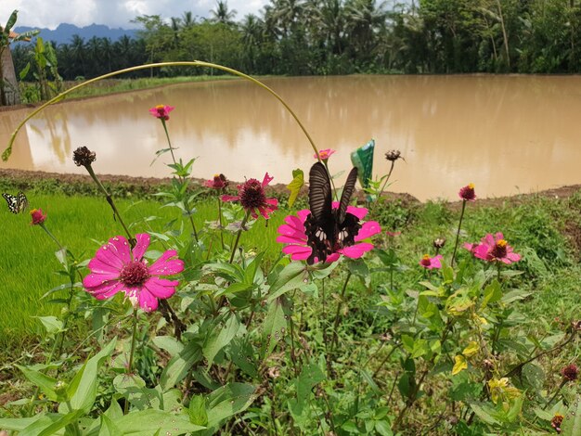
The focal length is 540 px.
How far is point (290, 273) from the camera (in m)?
0.351
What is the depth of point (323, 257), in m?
0.344
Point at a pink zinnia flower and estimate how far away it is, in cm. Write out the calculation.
Position in the image: (301, 238)
Edges: (277, 237), (380, 230)
Apparent size = √((380 − 277)² + (237 − 230)²) = 103 px
Actual size ≈ 7.3 cm
Depth = focal length × actual size ÷ apparent size = 540 × 7.3 ÷ 103 = 38.3 cm
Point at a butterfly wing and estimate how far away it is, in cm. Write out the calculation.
Position in the image: (319, 214)
Edges: (319, 162), (320, 260)
Apparent size = √((320 − 319)² + (260 − 162)²) = 98 px
Actual size ≈ 6.2 cm
Depth = focal length × actual size ÷ apparent size = 540 × 6.2 ÷ 98 = 34.2 cm
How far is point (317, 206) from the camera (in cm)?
34.1
